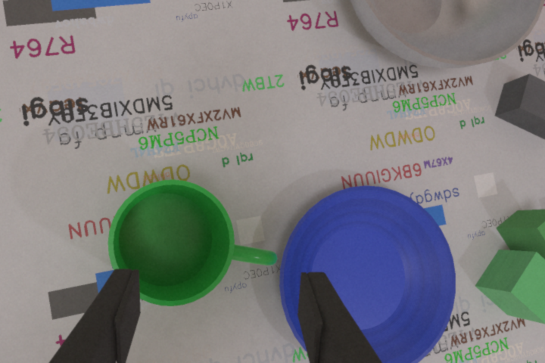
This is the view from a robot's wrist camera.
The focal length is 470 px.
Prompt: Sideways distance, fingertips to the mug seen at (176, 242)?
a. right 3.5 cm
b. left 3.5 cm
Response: b

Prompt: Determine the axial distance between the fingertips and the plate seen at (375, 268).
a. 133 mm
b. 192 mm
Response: b

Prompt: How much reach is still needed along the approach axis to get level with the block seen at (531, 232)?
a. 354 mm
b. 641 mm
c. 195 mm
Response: c

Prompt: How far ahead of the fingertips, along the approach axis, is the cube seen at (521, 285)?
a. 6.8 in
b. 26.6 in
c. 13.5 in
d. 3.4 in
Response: a

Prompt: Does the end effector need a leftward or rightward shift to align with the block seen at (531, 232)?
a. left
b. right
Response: b

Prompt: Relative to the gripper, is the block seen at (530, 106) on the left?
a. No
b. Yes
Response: a

